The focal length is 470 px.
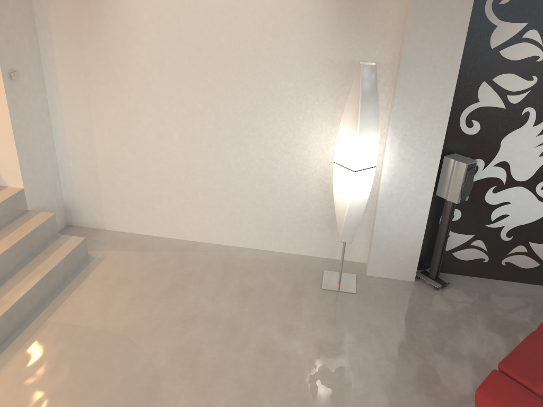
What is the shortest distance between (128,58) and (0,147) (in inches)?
49.4

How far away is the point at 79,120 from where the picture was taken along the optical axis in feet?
13.5

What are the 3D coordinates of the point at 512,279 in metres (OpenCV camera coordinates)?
(2.08, 0.66, 4.06)

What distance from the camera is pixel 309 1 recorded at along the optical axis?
11.2 feet

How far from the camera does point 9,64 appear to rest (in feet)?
11.8

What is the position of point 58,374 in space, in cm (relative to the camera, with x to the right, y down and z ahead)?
(-132, 105, 290)

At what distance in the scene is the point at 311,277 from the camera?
157 inches

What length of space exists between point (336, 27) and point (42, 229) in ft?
9.19

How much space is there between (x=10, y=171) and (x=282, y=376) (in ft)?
9.00

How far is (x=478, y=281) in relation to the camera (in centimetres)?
405

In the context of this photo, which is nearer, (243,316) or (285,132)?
(243,316)

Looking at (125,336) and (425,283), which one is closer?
(125,336)

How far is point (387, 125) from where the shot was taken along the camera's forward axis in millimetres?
3689

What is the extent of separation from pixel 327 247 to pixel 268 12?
2.03m

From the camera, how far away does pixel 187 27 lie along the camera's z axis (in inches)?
143

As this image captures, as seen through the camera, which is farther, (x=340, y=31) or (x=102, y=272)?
(x=102, y=272)

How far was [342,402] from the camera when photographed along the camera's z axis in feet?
9.20

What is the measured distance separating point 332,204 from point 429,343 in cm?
136

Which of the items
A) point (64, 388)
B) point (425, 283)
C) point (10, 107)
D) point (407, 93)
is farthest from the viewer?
point (425, 283)

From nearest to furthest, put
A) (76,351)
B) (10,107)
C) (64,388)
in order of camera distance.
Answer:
1. (64,388)
2. (76,351)
3. (10,107)

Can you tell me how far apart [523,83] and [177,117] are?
8.78 ft

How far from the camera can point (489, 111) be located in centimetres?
352

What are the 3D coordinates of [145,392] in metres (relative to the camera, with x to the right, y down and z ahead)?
(-0.75, 1.13, 2.80)
